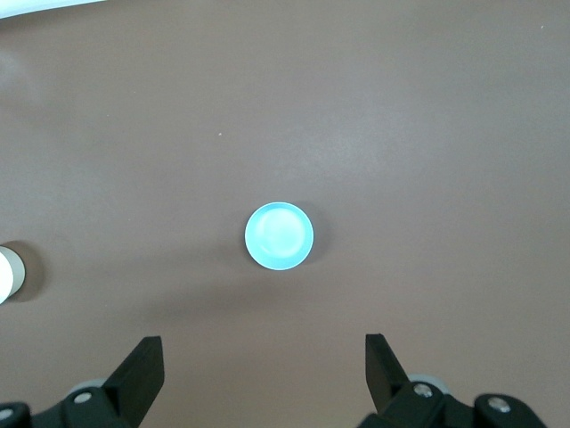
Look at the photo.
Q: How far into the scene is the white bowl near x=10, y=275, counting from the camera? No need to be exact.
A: 618 mm
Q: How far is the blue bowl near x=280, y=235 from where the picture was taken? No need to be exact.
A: 644 mm
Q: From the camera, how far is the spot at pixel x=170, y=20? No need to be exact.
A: 623 mm
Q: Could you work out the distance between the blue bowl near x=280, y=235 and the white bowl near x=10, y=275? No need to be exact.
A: 494 mm
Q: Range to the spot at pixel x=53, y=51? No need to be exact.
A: 633 mm
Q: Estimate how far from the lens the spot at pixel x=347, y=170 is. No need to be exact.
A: 636 mm
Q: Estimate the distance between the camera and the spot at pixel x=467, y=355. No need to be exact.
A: 658 mm
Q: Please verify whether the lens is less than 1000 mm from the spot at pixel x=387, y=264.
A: yes
